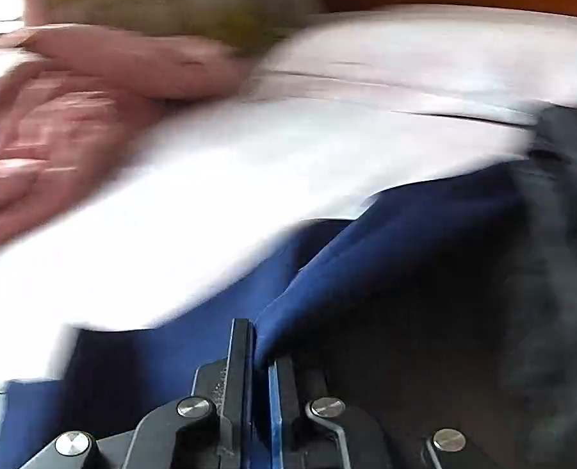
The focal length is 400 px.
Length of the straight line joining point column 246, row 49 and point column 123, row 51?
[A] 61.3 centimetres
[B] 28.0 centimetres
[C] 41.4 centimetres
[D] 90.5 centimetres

[C] 41.4 centimetres

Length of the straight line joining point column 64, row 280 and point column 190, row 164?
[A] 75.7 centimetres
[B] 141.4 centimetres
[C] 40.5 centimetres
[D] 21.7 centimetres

[D] 21.7 centimetres

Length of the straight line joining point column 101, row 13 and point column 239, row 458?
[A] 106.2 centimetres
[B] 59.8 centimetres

[A] 106.2 centimetres

